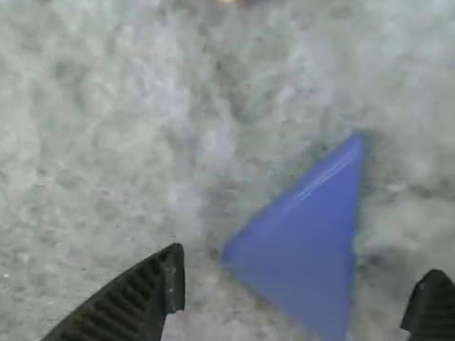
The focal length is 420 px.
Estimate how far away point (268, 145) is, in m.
0.115
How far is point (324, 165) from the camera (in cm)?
11.2
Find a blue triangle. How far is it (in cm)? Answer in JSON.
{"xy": [293, 253], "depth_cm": 12.1}
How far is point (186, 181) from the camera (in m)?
0.123
